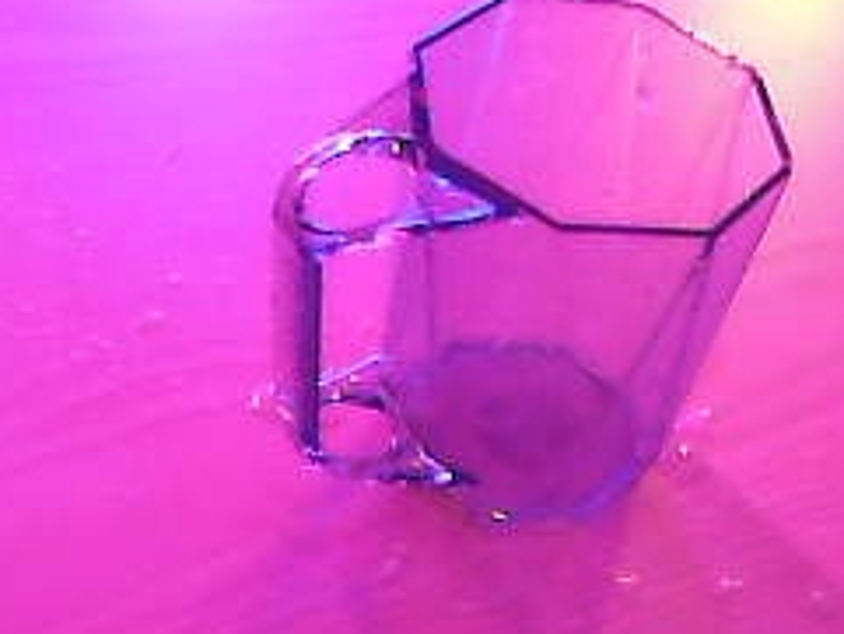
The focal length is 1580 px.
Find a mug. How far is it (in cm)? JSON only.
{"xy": [516, 239], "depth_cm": 30.8}
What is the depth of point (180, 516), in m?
0.360
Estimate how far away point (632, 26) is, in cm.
36.6
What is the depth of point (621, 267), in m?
0.315
